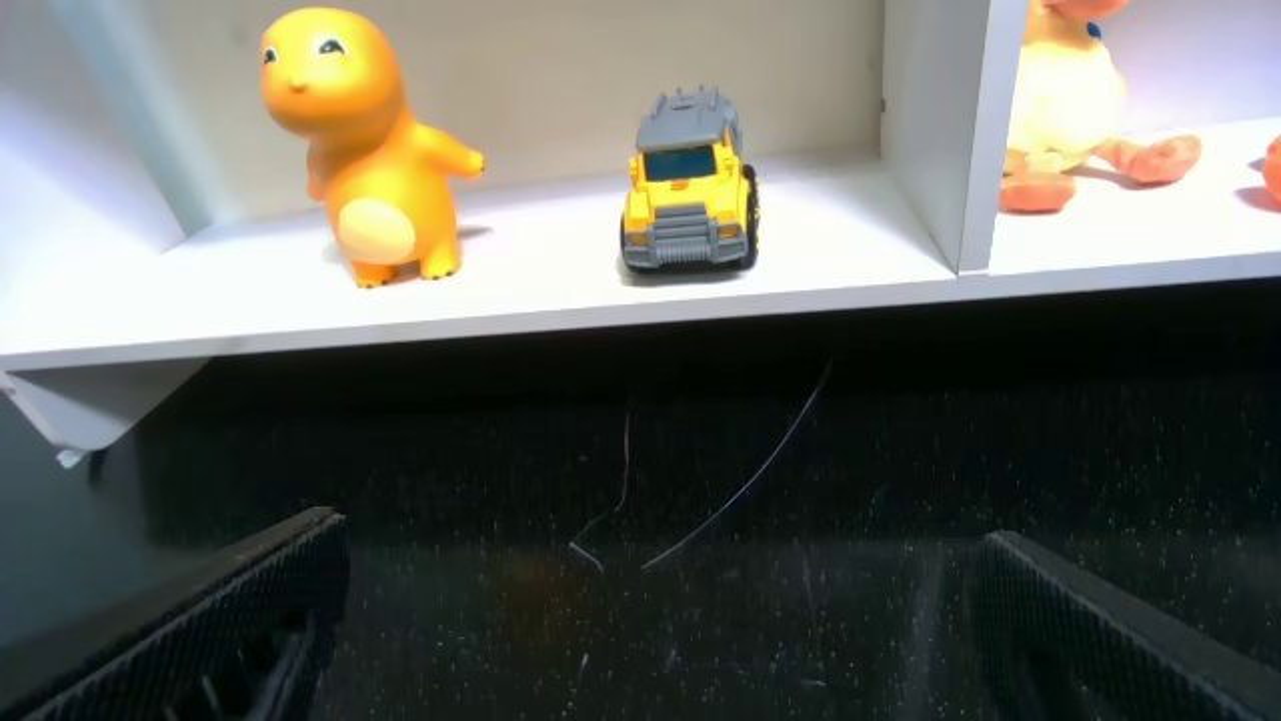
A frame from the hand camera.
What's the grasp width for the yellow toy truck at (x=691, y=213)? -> 5.8 centimetres
